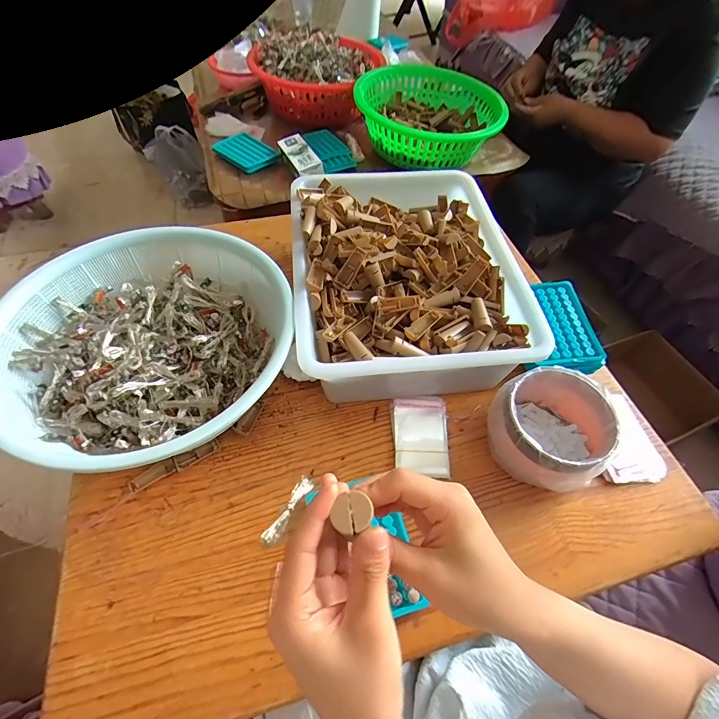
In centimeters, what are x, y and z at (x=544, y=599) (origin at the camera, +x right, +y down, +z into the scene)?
(10.9, 14.2, 22.9)

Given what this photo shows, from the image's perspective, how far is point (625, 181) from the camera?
3.427ft

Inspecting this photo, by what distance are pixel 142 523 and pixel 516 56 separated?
1908 mm

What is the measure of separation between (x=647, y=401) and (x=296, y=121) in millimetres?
1209

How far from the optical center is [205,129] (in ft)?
2.963

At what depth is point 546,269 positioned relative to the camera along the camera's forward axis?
1.346 meters

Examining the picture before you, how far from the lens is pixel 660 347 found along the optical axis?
1.061 meters

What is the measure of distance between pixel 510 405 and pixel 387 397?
153 millimetres

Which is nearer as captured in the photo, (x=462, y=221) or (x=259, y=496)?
(x=259, y=496)

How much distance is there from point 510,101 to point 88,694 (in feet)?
4.370

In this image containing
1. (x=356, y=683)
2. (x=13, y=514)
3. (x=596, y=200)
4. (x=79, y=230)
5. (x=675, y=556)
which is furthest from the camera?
(x=79, y=230)

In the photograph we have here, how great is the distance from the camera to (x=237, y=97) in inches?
37.38

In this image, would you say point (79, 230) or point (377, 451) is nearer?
point (377, 451)

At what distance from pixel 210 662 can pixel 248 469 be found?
0.586ft

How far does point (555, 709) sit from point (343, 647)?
0.194m

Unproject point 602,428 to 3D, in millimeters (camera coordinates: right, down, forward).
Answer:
(272, 77, 432)

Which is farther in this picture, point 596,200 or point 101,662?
point 596,200

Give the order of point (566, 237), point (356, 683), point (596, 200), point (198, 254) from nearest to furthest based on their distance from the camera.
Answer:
1. point (356, 683)
2. point (198, 254)
3. point (596, 200)
4. point (566, 237)

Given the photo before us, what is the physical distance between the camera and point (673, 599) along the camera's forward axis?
46.7 centimetres

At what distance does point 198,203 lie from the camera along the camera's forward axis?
1500 millimetres

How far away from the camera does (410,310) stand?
0.462m

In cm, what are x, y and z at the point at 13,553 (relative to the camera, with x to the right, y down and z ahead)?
(-65.7, 36.7, 73.5)

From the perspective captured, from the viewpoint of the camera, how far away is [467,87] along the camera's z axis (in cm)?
88.8
